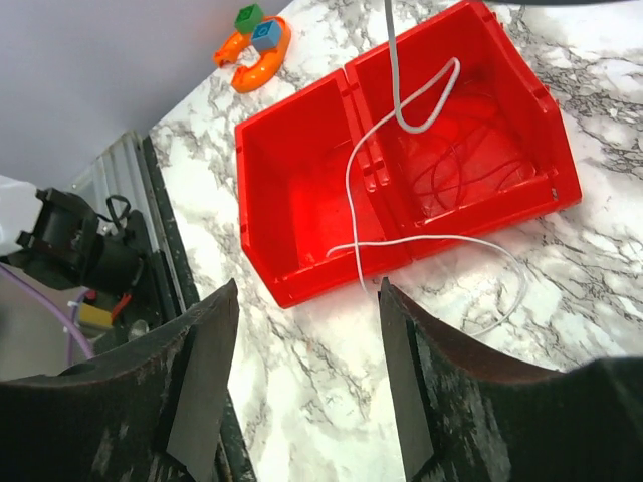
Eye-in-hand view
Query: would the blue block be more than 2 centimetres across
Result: Yep.
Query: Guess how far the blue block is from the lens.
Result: 51 centimetres.
